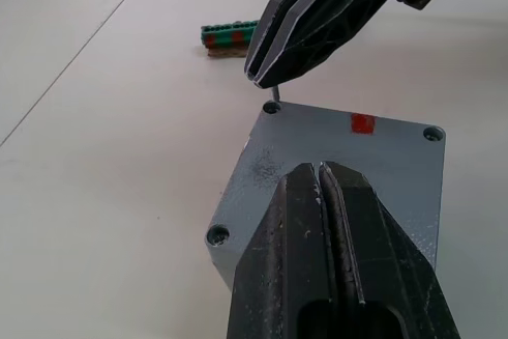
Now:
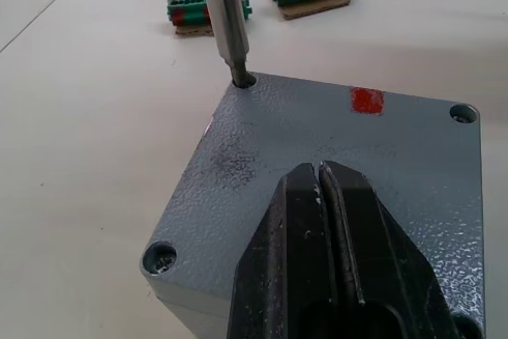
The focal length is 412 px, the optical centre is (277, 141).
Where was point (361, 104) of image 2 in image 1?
[358, 126]
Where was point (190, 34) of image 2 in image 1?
[220, 56]
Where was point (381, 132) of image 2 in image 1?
[376, 150]
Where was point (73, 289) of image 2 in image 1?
[138, 270]
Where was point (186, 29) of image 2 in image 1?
[217, 51]
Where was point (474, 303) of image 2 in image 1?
hidden
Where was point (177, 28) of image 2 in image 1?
[209, 51]
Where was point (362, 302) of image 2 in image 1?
on the gripper
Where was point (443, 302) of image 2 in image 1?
on the gripper
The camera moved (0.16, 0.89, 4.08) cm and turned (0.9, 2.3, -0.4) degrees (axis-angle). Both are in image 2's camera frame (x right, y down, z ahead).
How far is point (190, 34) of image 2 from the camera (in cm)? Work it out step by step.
In image 1: (220, 56)
Lens distortion: small
Without the rotation = (220, 56) rotated by (-0.9, -2.3, 0.4) degrees = (204, 62)
Shift in y = 62 - 34 = 28 px
Pixels from centre = 62 - 141 = -79 px
Depth = (focal length * move down - pixels from centre * move ahead) / shift = (412 * 0.89 - (-79) * 4.08) / 28 = (366.68 - (-322.32)) / 28 = 689 / 28 = 24.6 cm
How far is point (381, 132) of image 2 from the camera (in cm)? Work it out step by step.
In image 1: (376, 150)
Lens distortion: small
Without the rotation = (376, 150) rotated by (-0.9, -2.3, 0.4) degrees = (359, 157)
Shift in y = 157 - 132 = 25 px
Pixels from centre = 157 - 141 = 16 px
Depth = (focal length * move down - pixels from centre * move ahead) / shift = (412 * 0.89 - 16 * 4.08) / 25 = (366.68 - 65.28) / 25 = 301.4 / 25 = 12.1 cm
